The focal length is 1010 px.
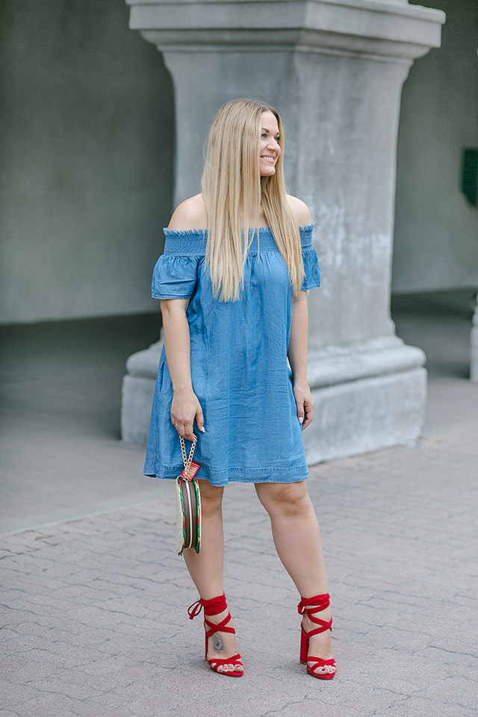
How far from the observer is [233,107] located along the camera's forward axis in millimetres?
3293

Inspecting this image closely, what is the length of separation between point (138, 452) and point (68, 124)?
25.6 ft

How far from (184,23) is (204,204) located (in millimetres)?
3239

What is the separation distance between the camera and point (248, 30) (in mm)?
6062

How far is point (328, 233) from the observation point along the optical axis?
6.65 metres

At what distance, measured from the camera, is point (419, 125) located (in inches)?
738

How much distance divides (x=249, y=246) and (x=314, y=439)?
3.34 metres

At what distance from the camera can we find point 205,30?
243 inches

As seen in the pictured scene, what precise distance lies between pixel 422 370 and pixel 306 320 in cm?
403

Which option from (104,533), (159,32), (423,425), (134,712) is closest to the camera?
(134,712)

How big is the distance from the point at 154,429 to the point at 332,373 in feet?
10.8

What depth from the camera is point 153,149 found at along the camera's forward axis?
14.7m

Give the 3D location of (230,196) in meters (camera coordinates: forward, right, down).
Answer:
(3.29, -0.03, -0.53)

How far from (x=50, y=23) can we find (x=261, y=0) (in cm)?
767

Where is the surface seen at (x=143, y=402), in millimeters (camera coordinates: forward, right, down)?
(6742, -637, 292)

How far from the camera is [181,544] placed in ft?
10.8

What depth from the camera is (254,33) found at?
6.06m

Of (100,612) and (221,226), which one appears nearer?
(221,226)

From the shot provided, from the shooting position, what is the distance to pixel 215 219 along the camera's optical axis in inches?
129

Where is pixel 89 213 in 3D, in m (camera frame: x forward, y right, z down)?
(13.89, -2.05, -2.00)

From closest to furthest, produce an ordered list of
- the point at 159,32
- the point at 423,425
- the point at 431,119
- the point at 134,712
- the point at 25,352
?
1. the point at 134,712
2. the point at 159,32
3. the point at 423,425
4. the point at 25,352
5. the point at 431,119

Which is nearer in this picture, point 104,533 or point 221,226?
point 221,226

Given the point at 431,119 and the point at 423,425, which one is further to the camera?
the point at 431,119
